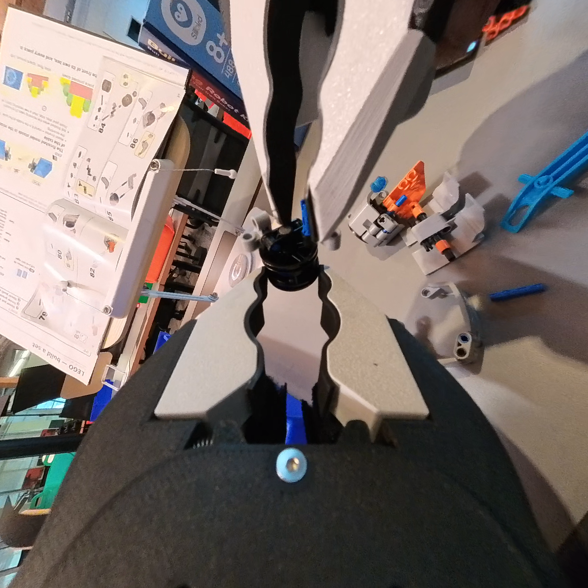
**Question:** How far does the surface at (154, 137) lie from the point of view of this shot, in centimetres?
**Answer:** 29.0 cm

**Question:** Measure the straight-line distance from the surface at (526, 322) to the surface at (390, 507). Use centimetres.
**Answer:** 15.2 cm

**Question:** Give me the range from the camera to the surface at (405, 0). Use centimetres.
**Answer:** 5.4 cm

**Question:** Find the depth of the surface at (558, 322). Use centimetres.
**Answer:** 13.1 cm

